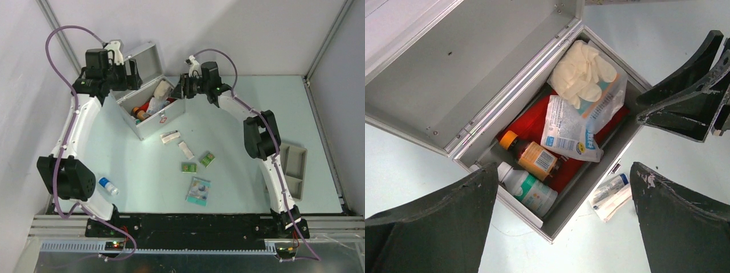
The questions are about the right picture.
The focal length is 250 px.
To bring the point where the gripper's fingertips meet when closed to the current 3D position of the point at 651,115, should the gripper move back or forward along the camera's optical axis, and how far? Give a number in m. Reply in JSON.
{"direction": "forward", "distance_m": 0.133}

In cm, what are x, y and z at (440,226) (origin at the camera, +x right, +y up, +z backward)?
(-3.5, -3.0, -8.3)

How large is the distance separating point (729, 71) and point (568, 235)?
1.077ft

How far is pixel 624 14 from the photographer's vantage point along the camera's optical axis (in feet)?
1.60

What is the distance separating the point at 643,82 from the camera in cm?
34.0

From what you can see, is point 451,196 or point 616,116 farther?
point 616,116

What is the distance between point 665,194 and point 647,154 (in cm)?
38.0

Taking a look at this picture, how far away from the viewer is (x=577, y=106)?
367 mm

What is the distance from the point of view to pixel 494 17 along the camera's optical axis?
0.25 metres

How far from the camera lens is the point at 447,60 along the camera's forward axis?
240 millimetres

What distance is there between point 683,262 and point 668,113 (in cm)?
22.7

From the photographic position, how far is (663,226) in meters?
0.10

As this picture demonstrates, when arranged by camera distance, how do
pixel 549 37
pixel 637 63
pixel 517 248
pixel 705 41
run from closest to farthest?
pixel 705 41
pixel 549 37
pixel 517 248
pixel 637 63

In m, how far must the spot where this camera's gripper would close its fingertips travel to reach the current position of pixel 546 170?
0.22

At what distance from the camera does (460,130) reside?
300mm

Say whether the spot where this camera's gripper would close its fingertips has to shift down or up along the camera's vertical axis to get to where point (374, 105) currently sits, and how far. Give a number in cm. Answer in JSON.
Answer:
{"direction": "up", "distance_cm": 4.4}

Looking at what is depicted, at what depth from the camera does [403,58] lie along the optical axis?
0.631 ft

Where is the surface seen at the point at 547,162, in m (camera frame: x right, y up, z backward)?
(0.001, -0.040, -0.372)

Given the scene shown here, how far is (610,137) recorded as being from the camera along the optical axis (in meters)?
0.43

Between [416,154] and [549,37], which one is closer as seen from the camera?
[549,37]

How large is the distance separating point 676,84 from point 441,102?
278 millimetres

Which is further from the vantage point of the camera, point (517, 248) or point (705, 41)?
point (517, 248)

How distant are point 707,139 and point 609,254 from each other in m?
0.29

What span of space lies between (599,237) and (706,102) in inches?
11.00

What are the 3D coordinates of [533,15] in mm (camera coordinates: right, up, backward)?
(-17, 151, -306)

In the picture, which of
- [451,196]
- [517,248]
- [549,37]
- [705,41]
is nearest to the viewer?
[451,196]

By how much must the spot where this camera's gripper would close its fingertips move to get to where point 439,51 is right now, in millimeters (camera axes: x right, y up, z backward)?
(-104, 95, -74)
